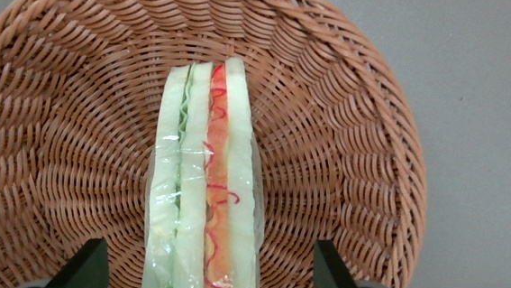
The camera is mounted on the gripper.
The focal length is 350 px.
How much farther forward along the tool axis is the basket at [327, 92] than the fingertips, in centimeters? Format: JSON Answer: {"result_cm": 6.6}
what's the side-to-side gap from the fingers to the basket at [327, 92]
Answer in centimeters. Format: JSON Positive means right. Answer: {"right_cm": 6.7}
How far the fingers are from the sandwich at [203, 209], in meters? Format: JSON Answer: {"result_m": 0.020}
